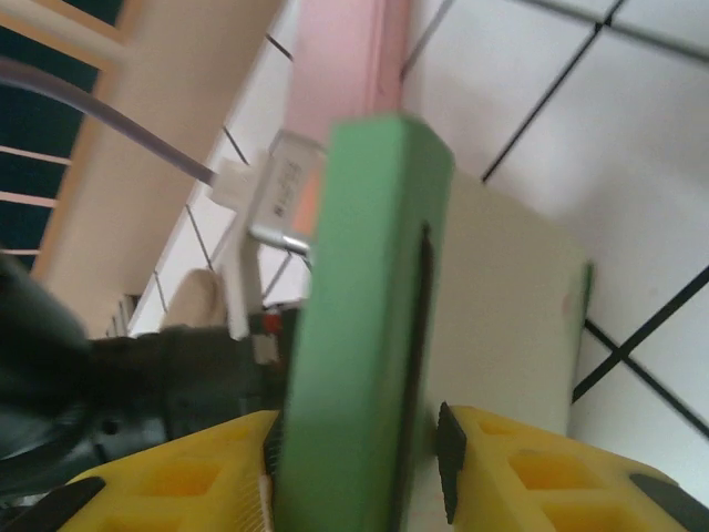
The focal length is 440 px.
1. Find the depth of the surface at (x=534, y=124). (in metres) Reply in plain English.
Its depth is about 0.204 metres.
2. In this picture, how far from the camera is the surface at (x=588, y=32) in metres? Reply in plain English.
0.192 metres from the camera.
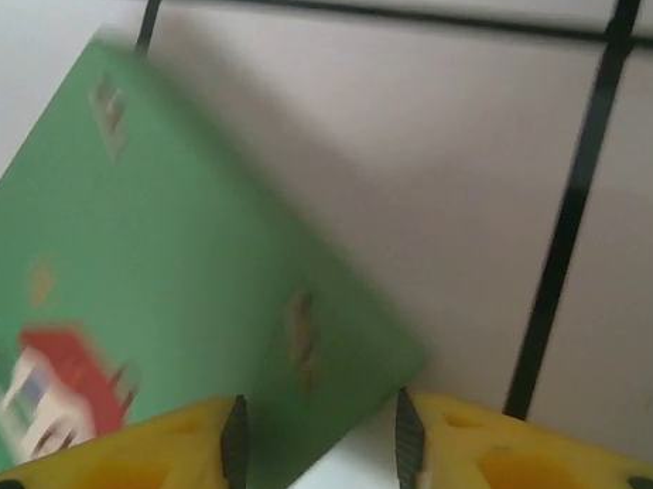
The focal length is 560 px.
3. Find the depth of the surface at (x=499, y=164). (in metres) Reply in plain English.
Its depth is about 0.099 metres.
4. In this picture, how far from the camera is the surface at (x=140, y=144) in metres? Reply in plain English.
0.109 metres from the camera.
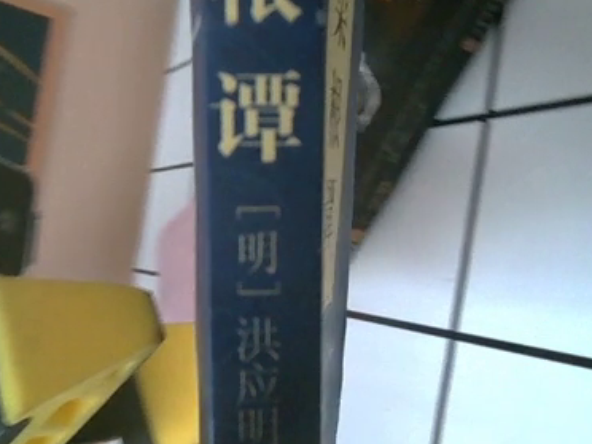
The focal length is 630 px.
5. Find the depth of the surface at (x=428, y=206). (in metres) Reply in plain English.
Its depth is about 0.313 metres.
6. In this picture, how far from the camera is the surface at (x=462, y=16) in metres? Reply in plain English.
0.299 metres from the camera.
